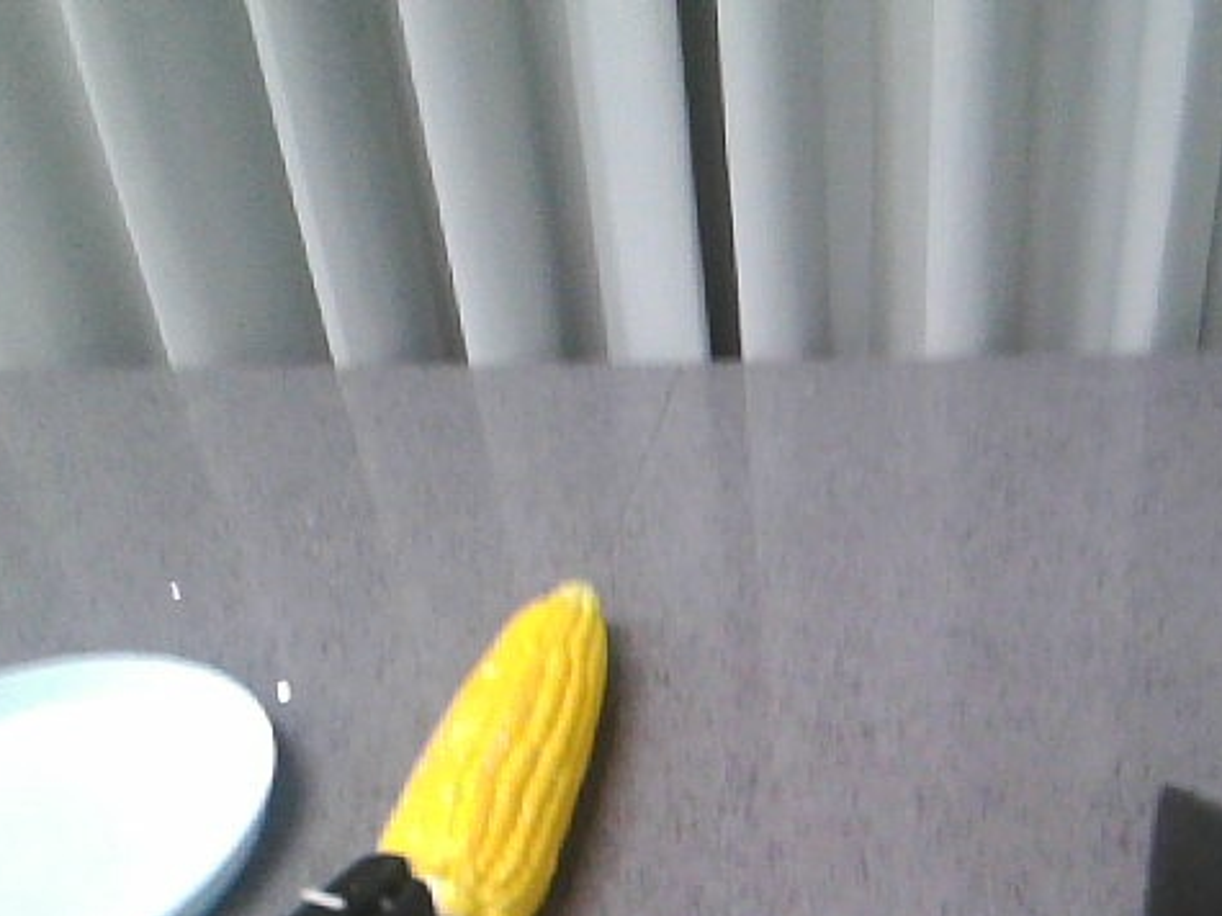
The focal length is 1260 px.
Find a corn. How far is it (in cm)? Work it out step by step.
Location: (482, 816)
Edge pixels: (432, 734), (574, 800)
Size in the image = sqrt((574 - 432)^2 + (800 - 734)^2) = 157 px
Real size: about 5.0 cm
Depth = focal length * real size / size in the image = 1260 * 5.0 / 157 = 40.1 cm
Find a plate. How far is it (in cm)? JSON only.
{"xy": [117, 773], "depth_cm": 46.1}
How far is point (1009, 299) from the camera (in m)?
0.759
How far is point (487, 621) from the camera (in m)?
0.539
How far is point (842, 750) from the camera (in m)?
0.454
